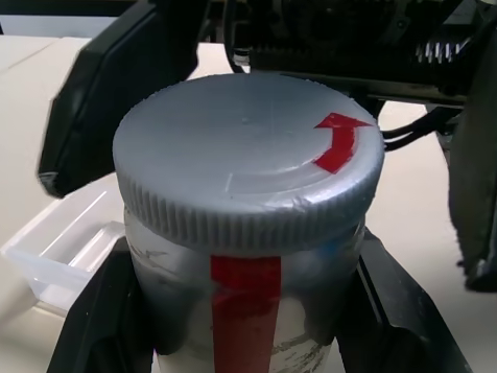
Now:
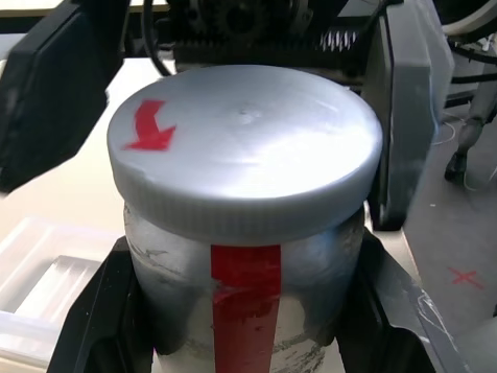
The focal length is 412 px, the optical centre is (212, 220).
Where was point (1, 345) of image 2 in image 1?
[49, 298]
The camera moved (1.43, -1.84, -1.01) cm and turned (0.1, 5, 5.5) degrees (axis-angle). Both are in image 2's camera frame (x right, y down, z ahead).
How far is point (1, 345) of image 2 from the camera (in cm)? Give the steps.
Match in image 1: (49, 298)
Lens distortion: small
With the camera's turn undone = (49, 298) rotated by (-0.1, -5, -5.5) degrees = (15, 319)
Shift in y = 319 − 345 = -26 px
Pixels from centre = 319 − 220 = 99 px
Depth = (focal length × move down − pixels from centre × move ahead) ÷ shift = (412 × (-1.84) − 99 × (-1.01)) ÷ (-26) = (-758.08 − (-99.99)) ÷ (-26) = -658.09 ÷ (-26) = 25.3 cm
